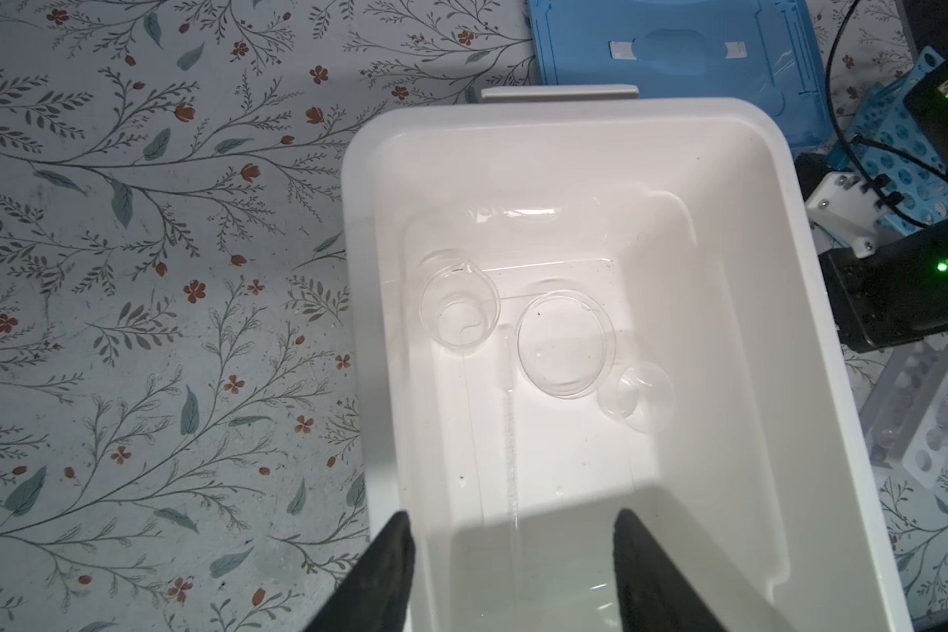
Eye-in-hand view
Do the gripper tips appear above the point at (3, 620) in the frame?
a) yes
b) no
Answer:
a)
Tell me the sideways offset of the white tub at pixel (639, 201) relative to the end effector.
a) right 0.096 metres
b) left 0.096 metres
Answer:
a)
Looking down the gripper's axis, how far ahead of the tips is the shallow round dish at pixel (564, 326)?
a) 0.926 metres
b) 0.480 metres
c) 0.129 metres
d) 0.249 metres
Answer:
d)
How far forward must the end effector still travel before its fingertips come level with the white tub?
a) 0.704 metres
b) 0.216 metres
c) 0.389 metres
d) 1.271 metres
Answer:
b)
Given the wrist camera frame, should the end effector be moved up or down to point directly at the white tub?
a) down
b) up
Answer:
b)
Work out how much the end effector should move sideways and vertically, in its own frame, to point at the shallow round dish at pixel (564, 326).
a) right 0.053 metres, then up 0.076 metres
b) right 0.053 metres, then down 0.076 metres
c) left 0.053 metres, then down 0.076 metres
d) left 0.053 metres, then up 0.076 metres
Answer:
b)
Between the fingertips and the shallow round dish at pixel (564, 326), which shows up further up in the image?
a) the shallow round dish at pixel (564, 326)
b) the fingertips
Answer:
a)
